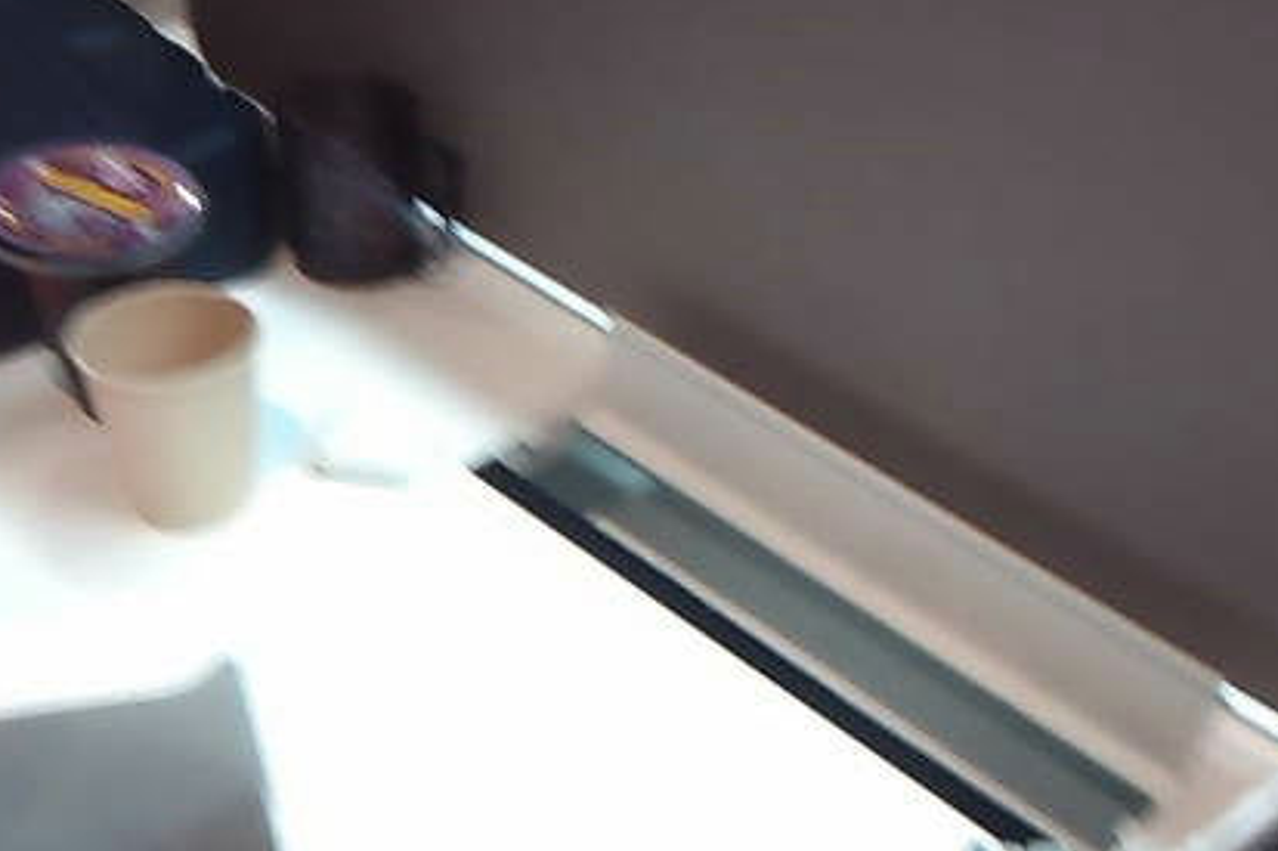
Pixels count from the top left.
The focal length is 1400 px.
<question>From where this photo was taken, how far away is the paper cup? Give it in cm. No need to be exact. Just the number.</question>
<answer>64</answer>
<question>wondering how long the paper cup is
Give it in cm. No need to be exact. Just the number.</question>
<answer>11</answer>
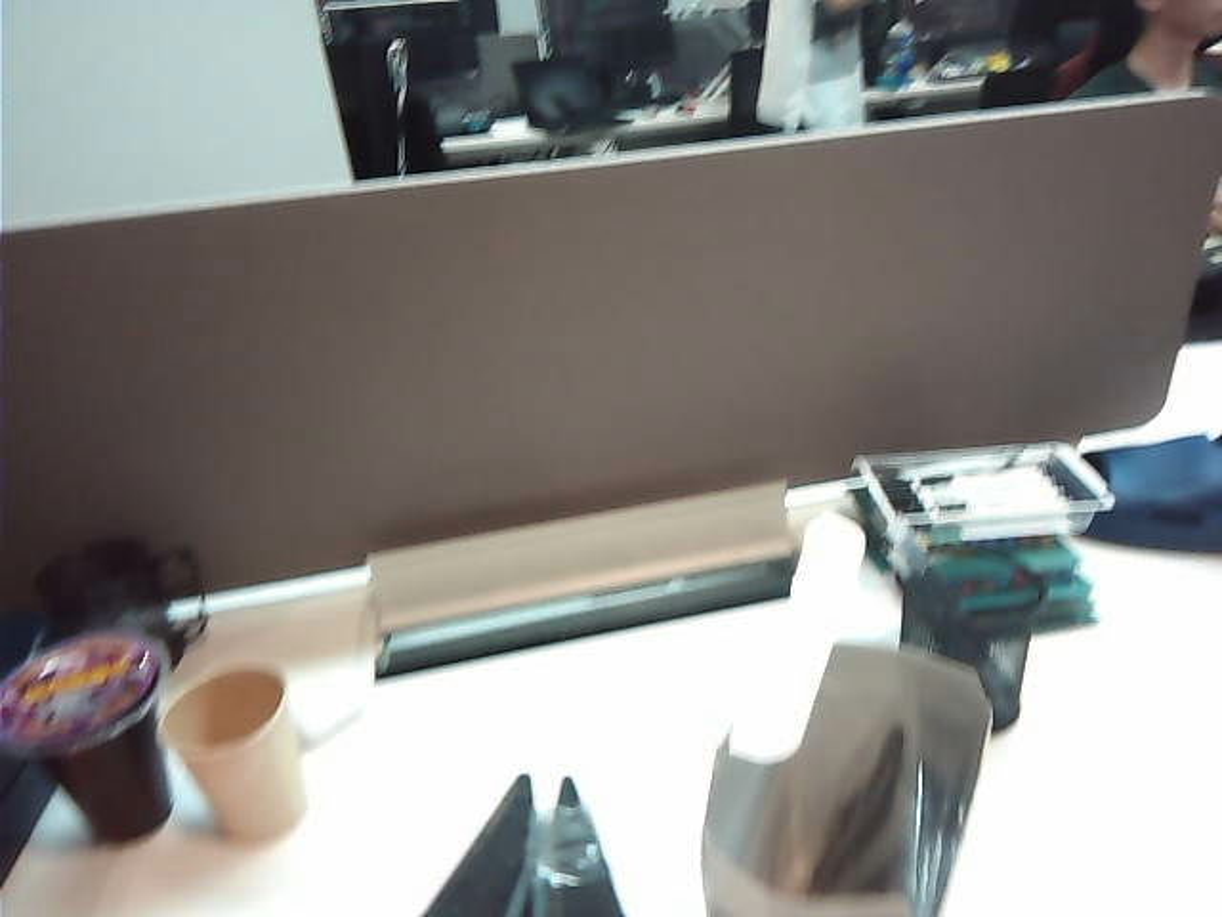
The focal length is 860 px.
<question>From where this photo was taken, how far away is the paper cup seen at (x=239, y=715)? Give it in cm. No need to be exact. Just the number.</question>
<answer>55</answer>
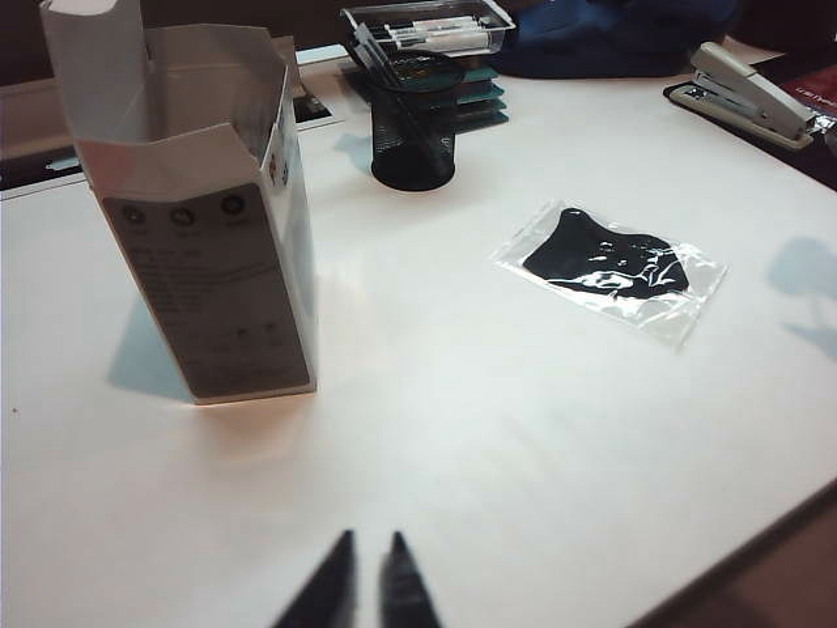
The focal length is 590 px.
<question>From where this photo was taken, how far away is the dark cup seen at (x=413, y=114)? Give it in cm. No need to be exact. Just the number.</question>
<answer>53</answer>
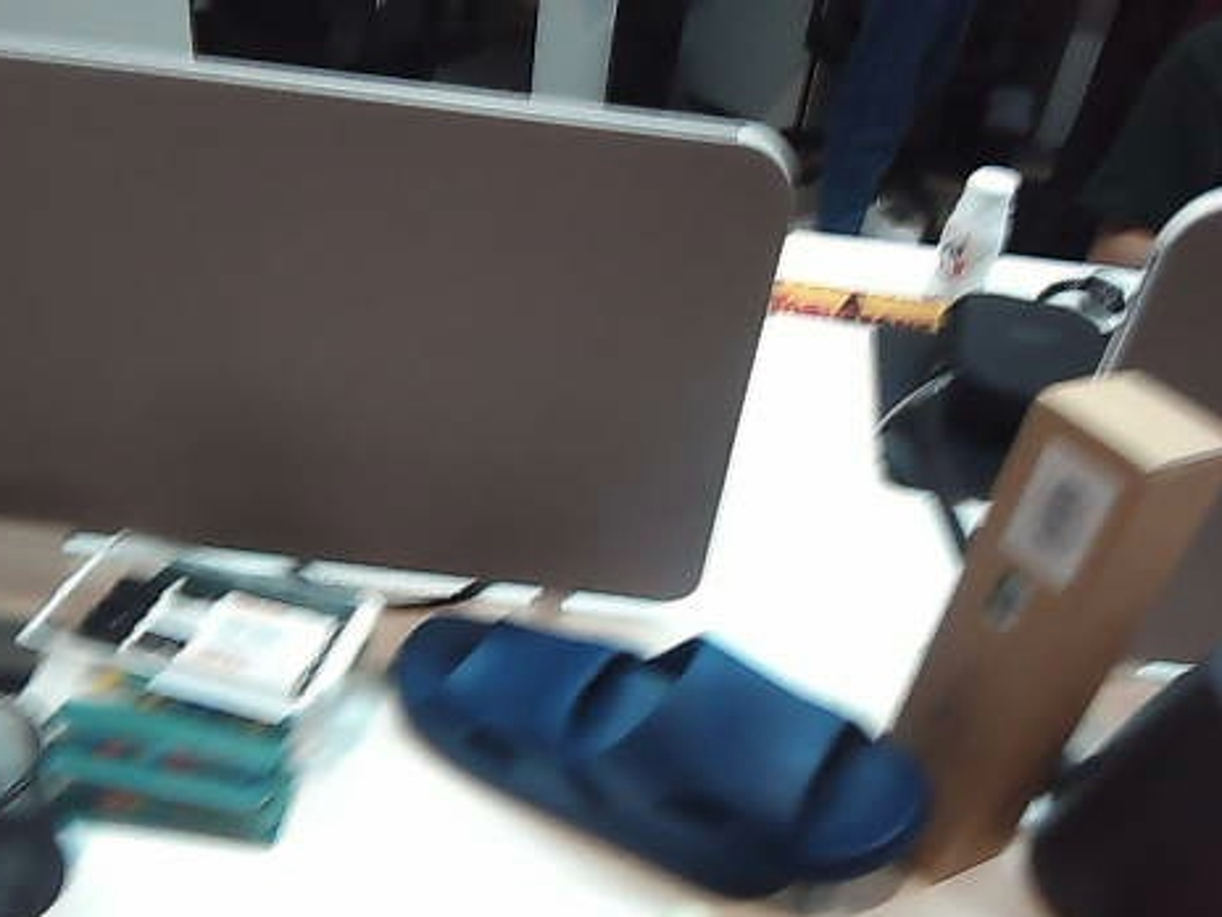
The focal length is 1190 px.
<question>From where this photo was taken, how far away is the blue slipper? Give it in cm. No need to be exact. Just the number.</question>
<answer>63</answer>
